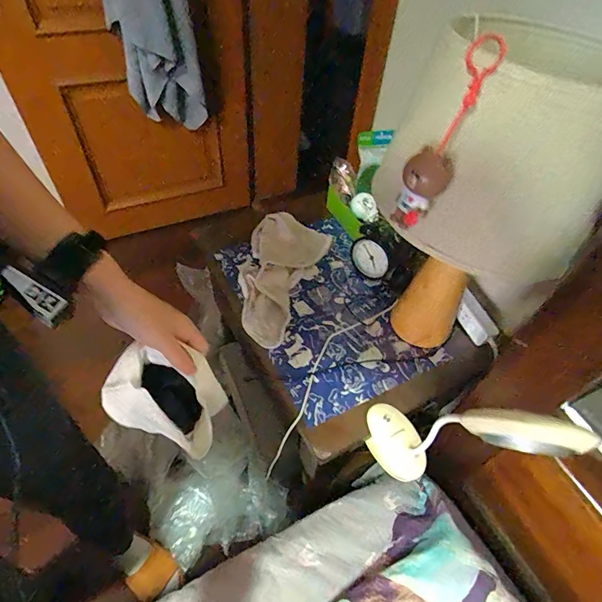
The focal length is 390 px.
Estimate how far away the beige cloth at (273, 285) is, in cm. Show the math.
Edges: (301, 223), (245, 332)
Actual size: about 25.8 cm
Apparent size = sqrt((301 - 245)^2 + (332 - 223)^2) = 123 px
Distance = focal length * actual size / apparent size = 390 * 25.8 / 123 = 81.8 cm
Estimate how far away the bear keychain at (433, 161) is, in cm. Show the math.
Edges: (501, 36), (399, 227)
Actual size: about 22.9 cm
Apparent size = sqrt((501 - 399)^2 + (227 - 36)^2) = 217 px
Distance = focal length * actual size / apparent size = 390 * 22.9 / 217 = 41.2 cm
